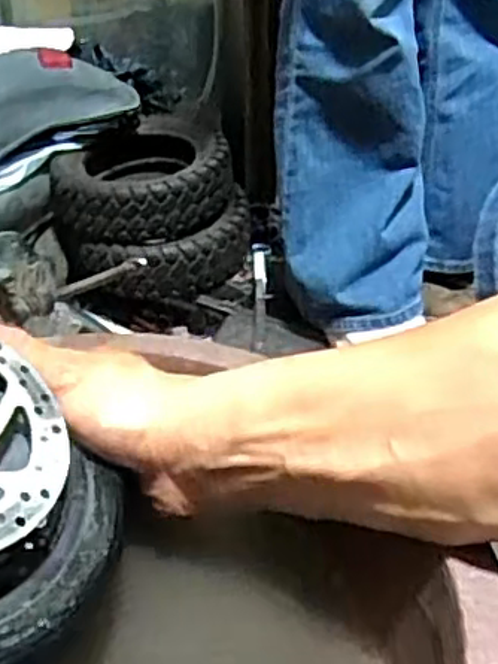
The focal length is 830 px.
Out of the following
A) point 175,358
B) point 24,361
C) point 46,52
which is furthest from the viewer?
point 46,52

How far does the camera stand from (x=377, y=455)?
1.203 feet

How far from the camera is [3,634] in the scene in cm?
34.5

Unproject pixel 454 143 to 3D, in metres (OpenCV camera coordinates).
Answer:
(0.256, -0.237, 1.055)

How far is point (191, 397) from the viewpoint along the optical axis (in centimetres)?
42.0

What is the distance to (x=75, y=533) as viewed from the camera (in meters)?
0.396

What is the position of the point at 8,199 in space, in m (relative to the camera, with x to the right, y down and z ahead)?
(-0.341, -0.186, 1.136)

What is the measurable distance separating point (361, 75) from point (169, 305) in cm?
47.4

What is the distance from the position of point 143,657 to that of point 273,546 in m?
0.101

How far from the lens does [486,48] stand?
100.5cm

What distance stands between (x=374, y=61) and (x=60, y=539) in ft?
2.104

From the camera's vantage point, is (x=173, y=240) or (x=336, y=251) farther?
(x=173, y=240)

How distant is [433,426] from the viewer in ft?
1.155

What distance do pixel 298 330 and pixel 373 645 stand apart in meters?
0.674

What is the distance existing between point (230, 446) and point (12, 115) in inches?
12.67

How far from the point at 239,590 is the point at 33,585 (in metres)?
0.126

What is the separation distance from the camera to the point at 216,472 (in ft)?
1.365

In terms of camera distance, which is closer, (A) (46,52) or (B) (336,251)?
(A) (46,52)

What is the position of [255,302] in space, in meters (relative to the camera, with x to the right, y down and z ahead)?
(0.008, -0.043, 1.135)

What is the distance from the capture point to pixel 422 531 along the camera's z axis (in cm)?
37.4

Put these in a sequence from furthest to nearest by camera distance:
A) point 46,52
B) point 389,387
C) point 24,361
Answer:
point 46,52 → point 24,361 → point 389,387

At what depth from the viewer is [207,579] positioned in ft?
1.506

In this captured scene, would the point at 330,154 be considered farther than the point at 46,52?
Yes
